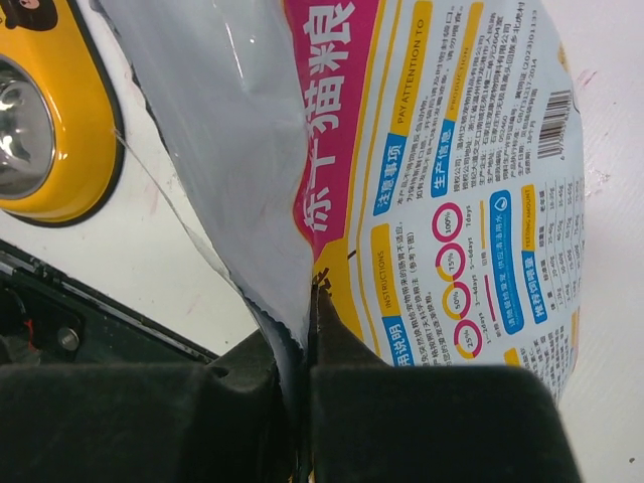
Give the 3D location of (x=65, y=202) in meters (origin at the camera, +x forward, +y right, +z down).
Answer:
(0.408, -0.270, -0.043)

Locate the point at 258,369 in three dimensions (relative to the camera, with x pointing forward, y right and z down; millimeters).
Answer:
(76, -13, 24)

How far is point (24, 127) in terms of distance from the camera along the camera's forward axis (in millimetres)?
403

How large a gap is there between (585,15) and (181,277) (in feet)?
1.422

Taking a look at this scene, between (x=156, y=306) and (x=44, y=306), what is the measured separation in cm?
15.3

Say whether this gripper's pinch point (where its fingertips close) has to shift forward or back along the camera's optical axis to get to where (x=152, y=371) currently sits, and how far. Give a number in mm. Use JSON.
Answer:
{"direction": "back", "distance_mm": 115}

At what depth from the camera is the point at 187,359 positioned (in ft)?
1.507

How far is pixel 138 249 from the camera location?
1.431 feet

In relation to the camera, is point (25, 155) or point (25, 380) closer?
point (25, 380)

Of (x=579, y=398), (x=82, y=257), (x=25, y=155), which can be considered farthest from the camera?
(x=82, y=257)

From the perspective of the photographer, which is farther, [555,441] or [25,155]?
[25,155]

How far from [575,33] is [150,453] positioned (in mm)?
382

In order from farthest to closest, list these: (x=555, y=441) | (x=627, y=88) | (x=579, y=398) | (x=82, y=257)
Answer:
(x=82, y=257) → (x=579, y=398) → (x=627, y=88) → (x=555, y=441)

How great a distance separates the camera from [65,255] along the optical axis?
0.461 metres

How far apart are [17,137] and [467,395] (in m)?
0.523

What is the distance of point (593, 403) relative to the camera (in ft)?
1.192

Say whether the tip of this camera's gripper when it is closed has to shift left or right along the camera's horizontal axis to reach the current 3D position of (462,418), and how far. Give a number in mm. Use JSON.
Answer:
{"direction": "right", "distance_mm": 17}

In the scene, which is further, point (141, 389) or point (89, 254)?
point (89, 254)

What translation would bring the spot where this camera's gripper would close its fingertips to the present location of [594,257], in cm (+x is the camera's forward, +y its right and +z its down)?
(18.4, 23.6, -0.8)

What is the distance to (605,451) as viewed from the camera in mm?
372

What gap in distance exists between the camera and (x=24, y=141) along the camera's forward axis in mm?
411

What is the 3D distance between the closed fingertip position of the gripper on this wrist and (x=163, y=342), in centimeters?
37.4

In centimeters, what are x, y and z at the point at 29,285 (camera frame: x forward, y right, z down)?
(47.6, -36.0, 5.1)

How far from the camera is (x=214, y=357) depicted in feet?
1.474

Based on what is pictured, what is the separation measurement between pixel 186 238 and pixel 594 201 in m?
0.383

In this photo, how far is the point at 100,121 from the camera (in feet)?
1.283

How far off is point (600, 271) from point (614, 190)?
0.069 metres
